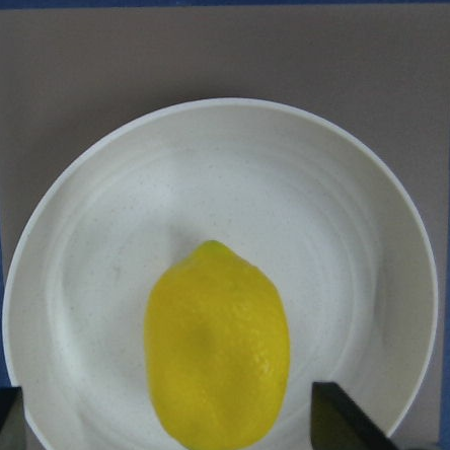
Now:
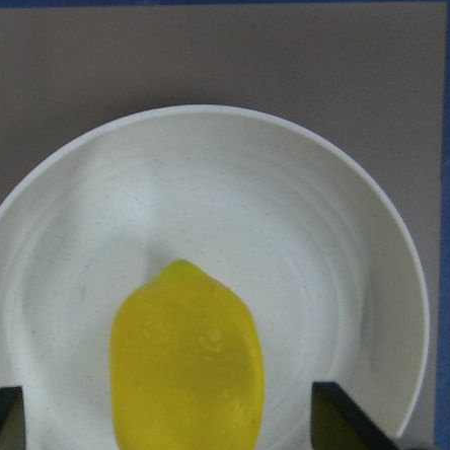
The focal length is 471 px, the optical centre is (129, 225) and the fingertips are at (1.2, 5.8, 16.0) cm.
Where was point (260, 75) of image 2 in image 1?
[284, 71]
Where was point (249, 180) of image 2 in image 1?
[273, 168]
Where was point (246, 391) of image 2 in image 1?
[274, 356]
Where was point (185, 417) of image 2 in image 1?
[220, 379]
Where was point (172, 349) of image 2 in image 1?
[208, 318]
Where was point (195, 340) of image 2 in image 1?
[228, 309]
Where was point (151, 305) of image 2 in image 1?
[186, 280]
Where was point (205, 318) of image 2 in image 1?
[237, 290]
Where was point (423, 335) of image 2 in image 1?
[432, 313]
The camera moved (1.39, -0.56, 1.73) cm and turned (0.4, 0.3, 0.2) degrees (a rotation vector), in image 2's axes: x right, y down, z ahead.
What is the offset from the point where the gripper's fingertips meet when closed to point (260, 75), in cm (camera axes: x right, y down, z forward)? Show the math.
Match in image 1: (284, 71)
Lens distortion: small
Corrected for the turn = (284, 71) rotated by (-0.4, -0.3, -0.2) degrees = (280, 74)
Disparity in x = 280 - 260 = 20 px
Pixels from centre = 280 - 129 = 151 px
Depth = (focal length * move right - pixels from centre * move ahead) / disparity = (471 * 1.39 - 151 * 1.73) / 20 = (654.69 - 261.23) / 20 = 393.46 / 20 = 19.7 cm
Right of the camera = (x - centre x) * depth / focal length = (260 - 129) * 19.7 / 471 = 5.5 cm
Down from the camera = (y - centre y) * depth / focal length = (75 - 225) * 19.7 / 471 = -6.3 cm
From the fingertips = (right, down, depth) - fingertips = (5.5, -6.3, 19.7) - (1.2, 5.8, 16.0) = (4.3, -12.1, 3.7) cm
Between the fingers? no
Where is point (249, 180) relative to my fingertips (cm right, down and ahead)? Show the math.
Match in image 1: (273, 168)
Lens distortion: small
Corrected for the turn = (273, 168) rotated by (-0.4, -0.3, -0.2) degrees = (270, 171)
Disparity in x = 270 - 249 = 21 px
Pixels from centre = 270 - 129 = 141 px
Depth = (focal length * move right - pixels from centre * move ahead) / disparity = (471 * 1.39 - 141 * 1.73) / 21 = (654.69 - 243.93) / 21 = 410.76 / 21 = 19.6 cm
Right of the camera = (x - centre x) * depth / focal length = (249 - 129) * 19.6 / 471 = 5.0 cm
Down from the camera = (y - centre y) * depth / focal length = (180 - 225) * 19.6 / 471 = -1.9 cm
From the fingertips = (right, down, depth) - fingertips = (5.0, -1.9, 19.6) - (1.2, 5.8, 16.0) = (3.8, -7.7, 3.6) cm
Between the fingers? no
